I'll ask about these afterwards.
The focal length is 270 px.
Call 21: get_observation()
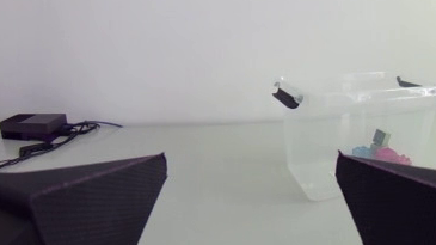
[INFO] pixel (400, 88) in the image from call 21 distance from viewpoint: 326 millimetres.
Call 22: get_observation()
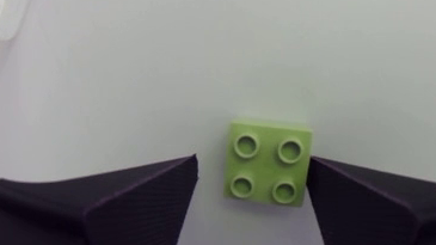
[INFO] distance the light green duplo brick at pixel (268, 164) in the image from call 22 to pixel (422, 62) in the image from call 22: 84 millimetres.
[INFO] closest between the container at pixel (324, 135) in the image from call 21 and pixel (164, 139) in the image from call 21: The container at pixel (324, 135) in the image from call 21.
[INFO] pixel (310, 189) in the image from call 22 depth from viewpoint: 98 millimetres.
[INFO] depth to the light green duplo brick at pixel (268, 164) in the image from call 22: 102 millimetres.
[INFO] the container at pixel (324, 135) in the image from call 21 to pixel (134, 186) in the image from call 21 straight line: 342 millimetres.
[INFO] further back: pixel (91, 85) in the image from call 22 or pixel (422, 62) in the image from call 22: Pixel (91, 85) in the image from call 22.
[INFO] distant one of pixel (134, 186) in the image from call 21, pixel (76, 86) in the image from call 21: Pixel (76, 86) in the image from call 21.
